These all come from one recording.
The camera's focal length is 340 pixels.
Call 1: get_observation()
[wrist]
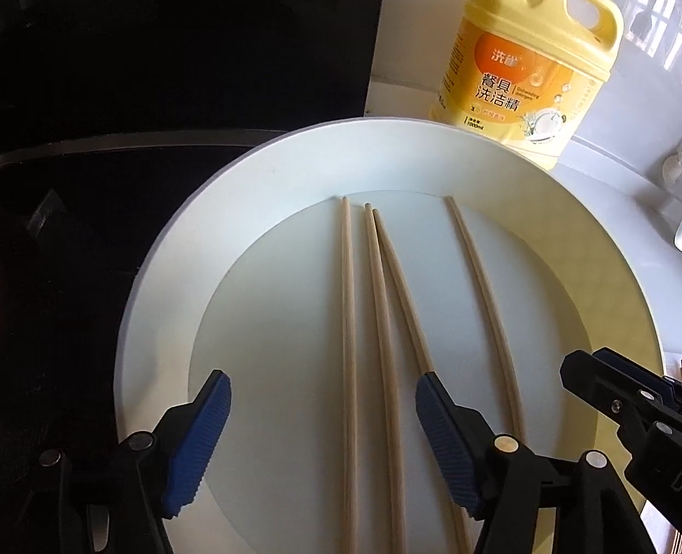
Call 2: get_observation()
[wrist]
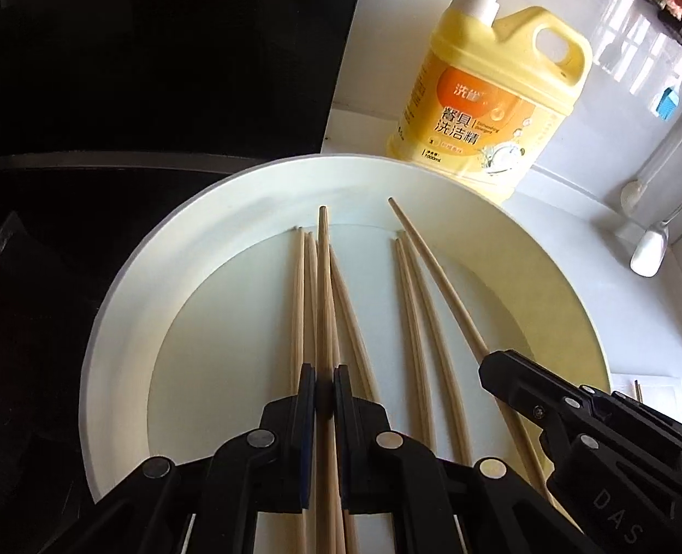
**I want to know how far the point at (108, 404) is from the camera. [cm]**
11 centimeters.

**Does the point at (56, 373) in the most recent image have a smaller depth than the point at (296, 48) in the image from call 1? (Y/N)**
Y.

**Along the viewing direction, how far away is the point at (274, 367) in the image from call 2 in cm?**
18 centimeters.

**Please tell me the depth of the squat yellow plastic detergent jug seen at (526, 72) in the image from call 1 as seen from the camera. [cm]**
19 centimeters.

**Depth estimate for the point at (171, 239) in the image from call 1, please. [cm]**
13 centimeters.

